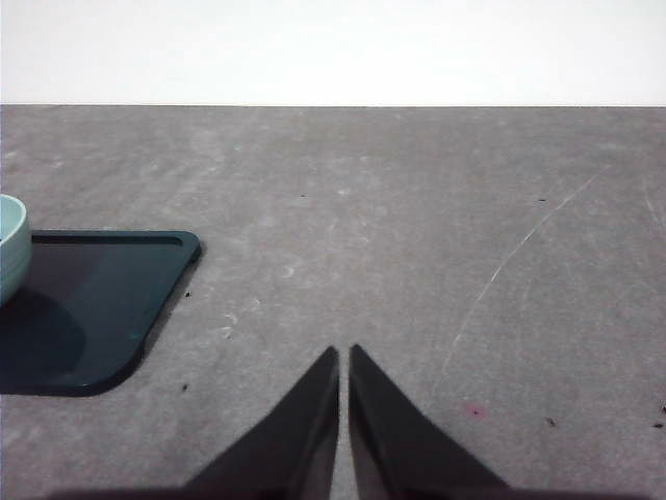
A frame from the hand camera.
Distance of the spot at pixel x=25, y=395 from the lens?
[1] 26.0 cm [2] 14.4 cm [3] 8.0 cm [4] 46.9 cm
[1] 26.0 cm
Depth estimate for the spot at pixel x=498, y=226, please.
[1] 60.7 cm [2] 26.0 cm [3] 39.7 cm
[3] 39.7 cm
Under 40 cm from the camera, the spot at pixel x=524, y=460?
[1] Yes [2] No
[1] Yes
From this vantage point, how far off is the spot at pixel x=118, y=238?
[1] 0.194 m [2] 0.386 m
[2] 0.386 m
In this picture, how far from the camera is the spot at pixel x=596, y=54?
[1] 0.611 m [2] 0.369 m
[1] 0.611 m
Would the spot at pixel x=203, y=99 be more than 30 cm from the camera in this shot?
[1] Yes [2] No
[1] Yes
